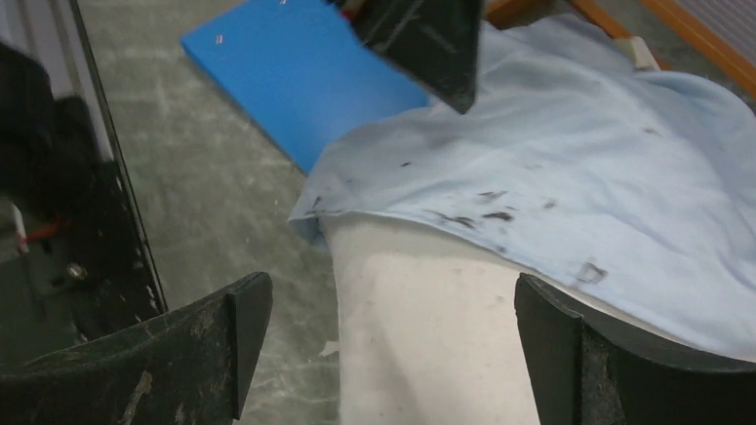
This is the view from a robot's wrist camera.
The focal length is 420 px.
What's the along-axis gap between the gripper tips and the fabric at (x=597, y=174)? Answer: 8.5 cm
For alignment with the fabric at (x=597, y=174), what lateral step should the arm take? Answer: right 10.5 cm
